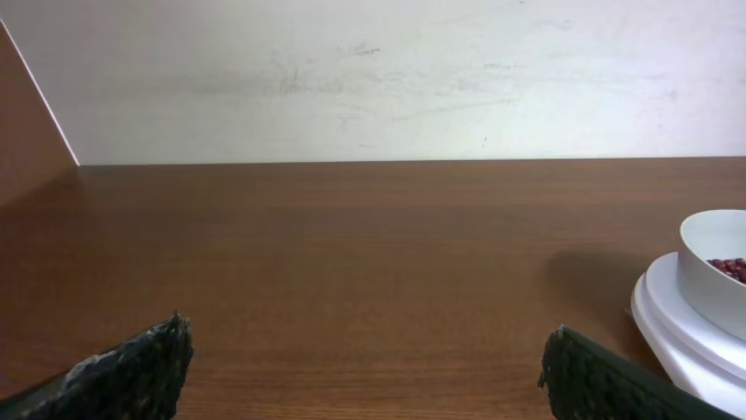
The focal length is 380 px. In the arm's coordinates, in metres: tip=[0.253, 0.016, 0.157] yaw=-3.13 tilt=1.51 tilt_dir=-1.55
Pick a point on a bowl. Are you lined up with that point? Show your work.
Bowl: pixel (713, 229)
Going straight down, the gripper lands: below the image
Gap right in the image ≈ 0.266 m
Gap up in the image ≈ 0.187 m
Image right, in the arm's axes = (cos(yaw), sin(yaw)) = (cos(-3.13), sin(-3.13)) = (-1.000, -0.012)
Image up, in the arm's axes = (-sin(yaw), cos(yaw)) = (0.012, -1.000)
Move = gap right * image right + gap up * image up = 0.266 * (-1.000, -0.012) + 0.187 * (0.012, -1.000) = (-0.264, -0.190) m
Target = tip + move = (0.253, 0.016) + (-0.264, -0.190) = (-0.011, -0.174) m
Distance to move = sqrt((-0.264)^2 + (-0.190)^2) = 0.325 m
Lined up (within 0.02 m)? 0.325 >= 0.02, so no
